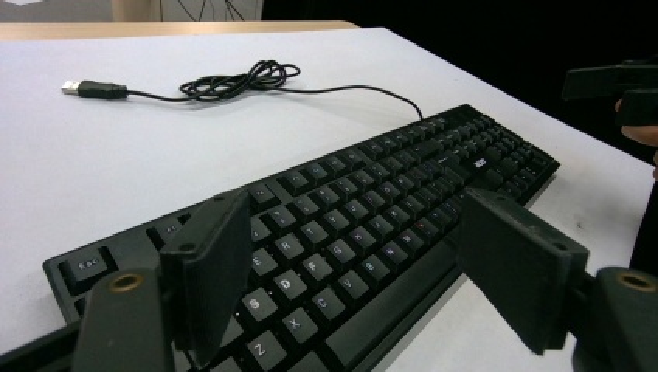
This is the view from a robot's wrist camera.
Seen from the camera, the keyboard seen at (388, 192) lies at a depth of 10 inches.
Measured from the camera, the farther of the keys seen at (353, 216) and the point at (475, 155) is the point at (475, 155).
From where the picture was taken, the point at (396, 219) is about 9 inches away.
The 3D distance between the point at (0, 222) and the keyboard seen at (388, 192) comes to 9 inches.
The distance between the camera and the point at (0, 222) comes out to 7 inches.
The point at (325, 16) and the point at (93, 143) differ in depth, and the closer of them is the point at (93, 143).
